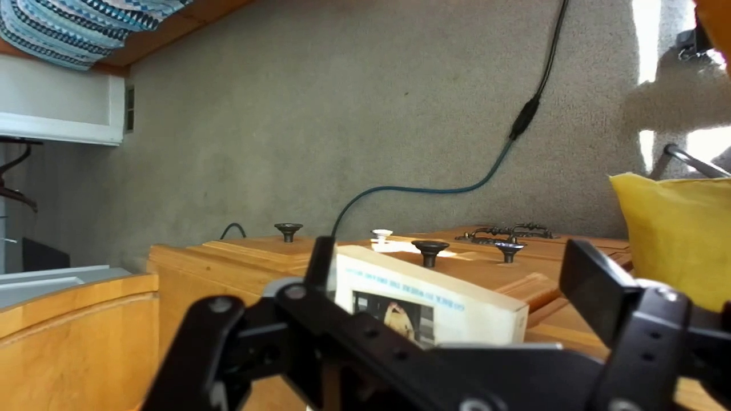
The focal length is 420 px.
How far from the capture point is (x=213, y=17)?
6.094 ft

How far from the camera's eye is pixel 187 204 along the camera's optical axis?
6.893 ft

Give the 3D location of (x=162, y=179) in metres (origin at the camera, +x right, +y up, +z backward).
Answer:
(-1.138, 0.152, -2.312)

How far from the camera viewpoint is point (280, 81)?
155.8 centimetres

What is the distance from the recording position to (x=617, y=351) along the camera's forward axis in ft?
0.280

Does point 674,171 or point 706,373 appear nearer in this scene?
point 706,373

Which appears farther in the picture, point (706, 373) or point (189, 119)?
point (189, 119)

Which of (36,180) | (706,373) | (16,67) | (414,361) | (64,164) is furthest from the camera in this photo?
(36,180)

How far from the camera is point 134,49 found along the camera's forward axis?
7.596 feet

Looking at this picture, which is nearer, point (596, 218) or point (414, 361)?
point (414, 361)

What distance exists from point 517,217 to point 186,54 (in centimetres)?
186.6

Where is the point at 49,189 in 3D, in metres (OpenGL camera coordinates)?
(-3.265, 0.176, -4.290)

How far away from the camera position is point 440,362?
79 millimetres

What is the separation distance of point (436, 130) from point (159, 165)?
1.835 metres

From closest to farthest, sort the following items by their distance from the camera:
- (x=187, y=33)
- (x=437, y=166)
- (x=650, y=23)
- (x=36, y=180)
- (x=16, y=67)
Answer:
(x=650, y=23) → (x=437, y=166) → (x=187, y=33) → (x=16, y=67) → (x=36, y=180)

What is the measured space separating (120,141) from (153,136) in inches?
22.08

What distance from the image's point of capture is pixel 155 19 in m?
1.614

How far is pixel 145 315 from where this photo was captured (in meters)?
0.419

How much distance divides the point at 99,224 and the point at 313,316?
11.856 feet

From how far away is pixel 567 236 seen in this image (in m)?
0.778

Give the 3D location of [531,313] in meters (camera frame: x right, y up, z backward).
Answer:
(0.103, -0.067, -0.264)

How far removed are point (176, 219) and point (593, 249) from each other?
2.315m

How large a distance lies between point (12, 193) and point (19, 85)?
2.937 m
